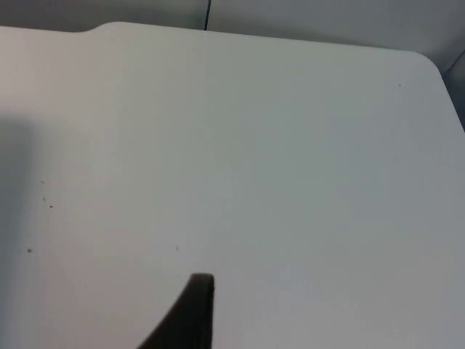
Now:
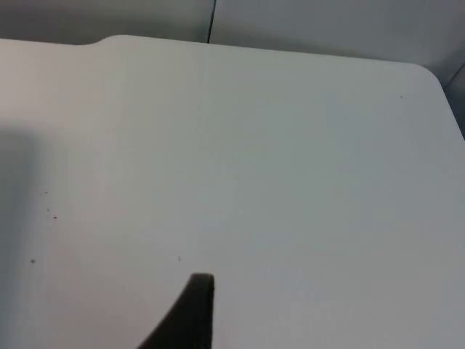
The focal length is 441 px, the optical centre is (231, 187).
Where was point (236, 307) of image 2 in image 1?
[234, 296]
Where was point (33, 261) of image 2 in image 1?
[29, 250]
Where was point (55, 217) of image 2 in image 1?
[51, 206]
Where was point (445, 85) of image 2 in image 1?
[444, 74]
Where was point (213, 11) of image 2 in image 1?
out of view
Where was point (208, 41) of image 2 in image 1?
[205, 27]
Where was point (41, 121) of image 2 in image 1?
[37, 110]
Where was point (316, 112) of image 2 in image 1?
[315, 101]
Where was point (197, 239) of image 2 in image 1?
[195, 229]
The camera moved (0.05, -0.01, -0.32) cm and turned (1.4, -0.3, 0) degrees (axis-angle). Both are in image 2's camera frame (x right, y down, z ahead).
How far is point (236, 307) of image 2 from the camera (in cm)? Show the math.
Same point in image 1: (234, 296)
Lens distortion: small
Without the rotation = (234, 296) rotated by (-1.4, 0.3, 0) degrees = (236, 308)
Shift in y = 308 - 307 = 1 px, too small to triangulate
Estimated depth: about 42.5 cm
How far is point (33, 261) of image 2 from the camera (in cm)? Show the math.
Same point in image 1: (29, 250)
Lens distortion: small
Without the rotation = (29, 250) rotated by (-1.4, 0.3, 0) degrees = (31, 261)
Shift in x = 31 - 33 = -2 px, too small to triangulate
Estimated depth: about 42.0 cm
